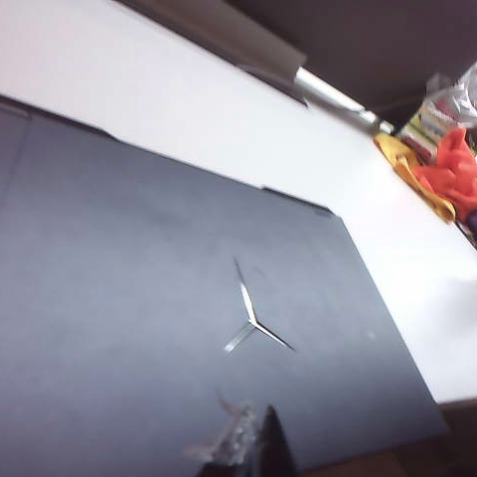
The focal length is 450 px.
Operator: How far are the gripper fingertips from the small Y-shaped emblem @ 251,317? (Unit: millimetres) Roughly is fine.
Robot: 209 mm.
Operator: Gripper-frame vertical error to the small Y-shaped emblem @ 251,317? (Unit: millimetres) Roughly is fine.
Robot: Down 112 mm.
